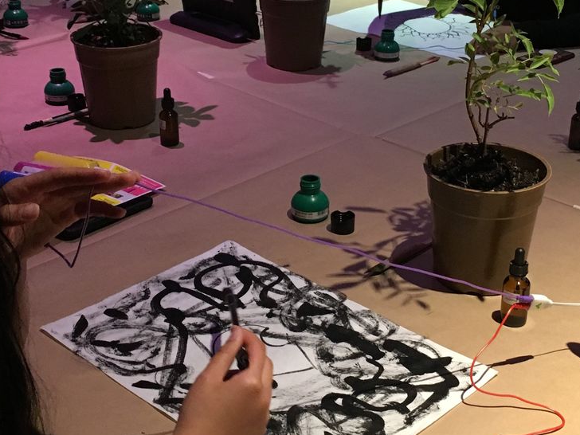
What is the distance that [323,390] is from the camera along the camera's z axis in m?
1.04

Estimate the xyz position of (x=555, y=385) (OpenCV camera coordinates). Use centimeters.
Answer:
(31, 20, 105)

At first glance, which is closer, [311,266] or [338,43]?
[311,266]

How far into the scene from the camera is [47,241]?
1.24 meters

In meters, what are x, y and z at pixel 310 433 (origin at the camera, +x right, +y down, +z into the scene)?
(0.02, 0.23, 0.98)

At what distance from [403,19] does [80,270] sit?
1.37 metres

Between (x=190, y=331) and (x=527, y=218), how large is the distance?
0.46m

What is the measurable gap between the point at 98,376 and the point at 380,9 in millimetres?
1523

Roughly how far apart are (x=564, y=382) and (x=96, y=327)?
58cm

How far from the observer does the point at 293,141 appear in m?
1.68

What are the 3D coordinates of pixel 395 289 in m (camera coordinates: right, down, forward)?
(0.14, 0.10, 1.23)

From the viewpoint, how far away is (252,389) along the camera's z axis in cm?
91

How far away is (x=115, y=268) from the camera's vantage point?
129 centimetres

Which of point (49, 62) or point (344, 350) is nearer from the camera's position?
point (344, 350)

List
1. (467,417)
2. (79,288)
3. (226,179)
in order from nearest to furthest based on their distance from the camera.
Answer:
(467,417)
(79,288)
(226,179)

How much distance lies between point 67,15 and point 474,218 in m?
1.57

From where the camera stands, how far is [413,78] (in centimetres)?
201

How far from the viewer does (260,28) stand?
231 centimetres

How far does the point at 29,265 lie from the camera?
4.29 ft

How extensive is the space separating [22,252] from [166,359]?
0.24 metres

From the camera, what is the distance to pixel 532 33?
6.86ft

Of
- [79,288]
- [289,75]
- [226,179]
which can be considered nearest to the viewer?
[79,288]

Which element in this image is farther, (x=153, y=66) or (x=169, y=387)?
(x=153, y=66)
